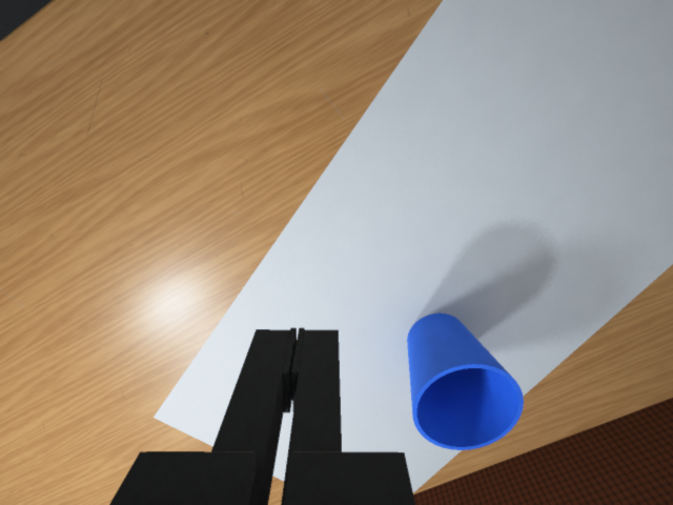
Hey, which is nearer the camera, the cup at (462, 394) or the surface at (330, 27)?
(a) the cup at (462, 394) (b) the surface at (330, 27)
b
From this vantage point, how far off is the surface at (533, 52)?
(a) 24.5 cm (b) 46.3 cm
a
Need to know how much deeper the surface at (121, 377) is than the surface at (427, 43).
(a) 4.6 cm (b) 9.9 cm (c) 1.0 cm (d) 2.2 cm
b
